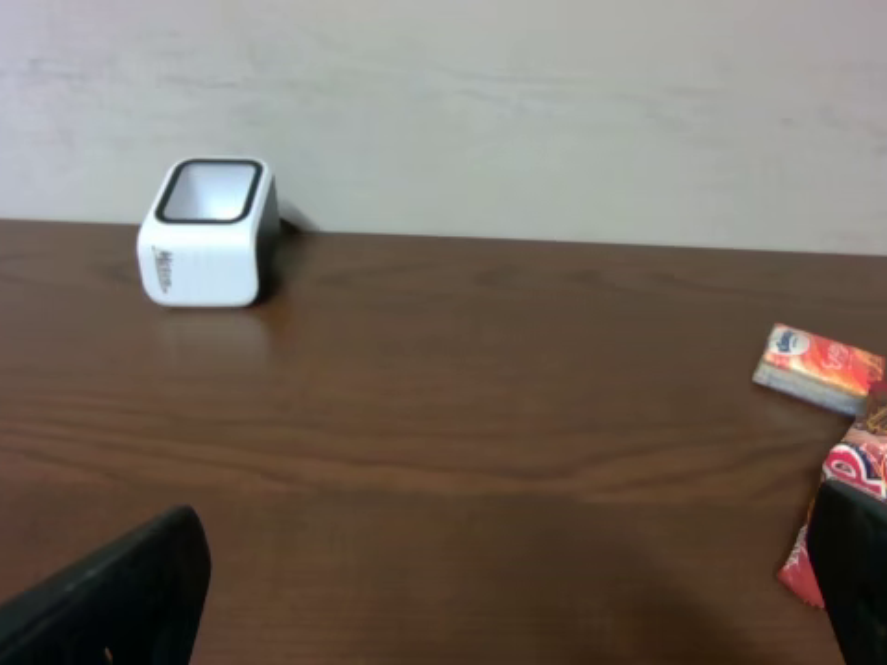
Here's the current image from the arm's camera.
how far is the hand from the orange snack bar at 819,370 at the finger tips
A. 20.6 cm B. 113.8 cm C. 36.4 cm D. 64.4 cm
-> C
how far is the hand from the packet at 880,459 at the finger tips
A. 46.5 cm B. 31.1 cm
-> B
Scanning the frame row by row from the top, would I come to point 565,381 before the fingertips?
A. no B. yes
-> B
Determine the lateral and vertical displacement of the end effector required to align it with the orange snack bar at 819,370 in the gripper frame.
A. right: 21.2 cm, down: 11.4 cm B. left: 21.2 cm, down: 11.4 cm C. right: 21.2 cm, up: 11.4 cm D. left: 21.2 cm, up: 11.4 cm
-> A
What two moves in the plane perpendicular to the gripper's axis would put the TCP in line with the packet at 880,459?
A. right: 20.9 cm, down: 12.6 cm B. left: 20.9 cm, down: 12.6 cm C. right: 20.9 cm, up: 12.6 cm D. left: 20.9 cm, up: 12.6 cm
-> A
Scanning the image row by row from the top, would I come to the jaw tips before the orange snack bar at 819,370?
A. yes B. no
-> B
